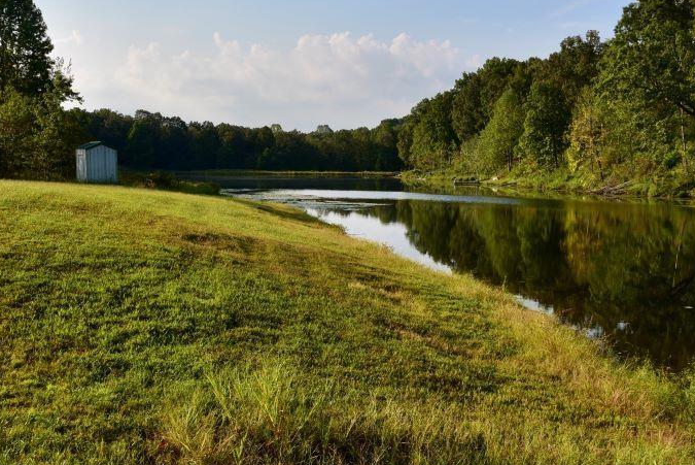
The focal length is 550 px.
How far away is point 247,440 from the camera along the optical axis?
248 inches

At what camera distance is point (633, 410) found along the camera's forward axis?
919cm

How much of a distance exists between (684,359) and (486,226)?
92.3ft

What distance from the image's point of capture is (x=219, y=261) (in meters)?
13.7

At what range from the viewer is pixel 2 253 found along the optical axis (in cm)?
1109

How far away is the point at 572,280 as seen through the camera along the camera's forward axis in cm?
2192

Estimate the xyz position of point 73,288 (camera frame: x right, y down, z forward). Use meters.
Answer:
(-5.22, 1.07, 10.10)

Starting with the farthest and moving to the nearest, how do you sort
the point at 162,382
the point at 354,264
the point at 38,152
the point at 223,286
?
the point at 38,152
the point at 354,264
the point at 223,286
the point at 162,382

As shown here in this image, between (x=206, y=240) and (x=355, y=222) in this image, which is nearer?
(x=206, y=240)

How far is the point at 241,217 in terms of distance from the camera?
2505 cm

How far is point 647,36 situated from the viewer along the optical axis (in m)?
62.9

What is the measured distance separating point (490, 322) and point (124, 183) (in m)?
35.1

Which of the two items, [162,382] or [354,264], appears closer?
[162,382]

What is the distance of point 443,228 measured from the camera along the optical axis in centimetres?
4091

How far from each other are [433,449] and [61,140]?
40.9 metres

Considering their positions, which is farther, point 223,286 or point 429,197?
point 429,197

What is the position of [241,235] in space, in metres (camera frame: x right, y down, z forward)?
(-3.53, 0.14, 17.90)

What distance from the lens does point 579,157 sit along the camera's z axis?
268 feet

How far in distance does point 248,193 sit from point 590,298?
51406mm

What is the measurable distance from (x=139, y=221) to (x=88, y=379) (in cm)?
1030

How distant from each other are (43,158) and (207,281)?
34.1m

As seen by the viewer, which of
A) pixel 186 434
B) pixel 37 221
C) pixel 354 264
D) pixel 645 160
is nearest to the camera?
pixel 186 434

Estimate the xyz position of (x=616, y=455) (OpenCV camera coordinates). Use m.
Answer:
(3.41, 2.86, 7.07)
